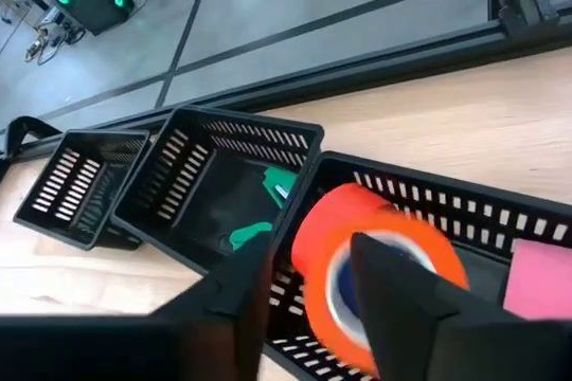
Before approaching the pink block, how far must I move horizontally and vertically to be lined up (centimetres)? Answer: 8.4 cm to the right, 1.7 cm down.
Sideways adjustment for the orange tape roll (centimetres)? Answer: 3.7 cm to the right.
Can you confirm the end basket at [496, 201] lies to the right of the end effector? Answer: Yes.
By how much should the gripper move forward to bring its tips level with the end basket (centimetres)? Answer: Approximately 4.4 cm.
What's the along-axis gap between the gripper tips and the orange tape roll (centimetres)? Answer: Approximately 6.4 cm.
